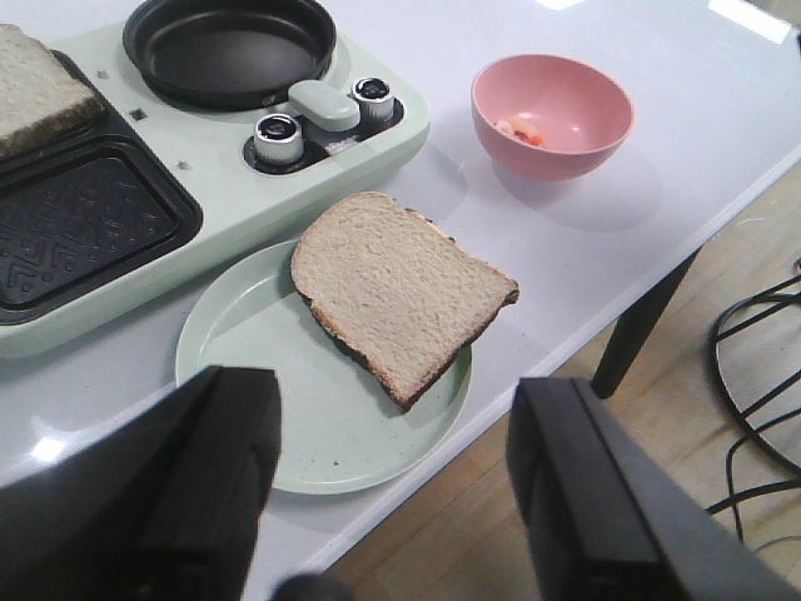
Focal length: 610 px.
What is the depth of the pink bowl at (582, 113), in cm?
50.6
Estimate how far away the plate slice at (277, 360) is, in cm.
38.8
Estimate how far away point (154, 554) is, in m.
0.072
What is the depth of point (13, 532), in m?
0.066
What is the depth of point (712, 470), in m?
1.213
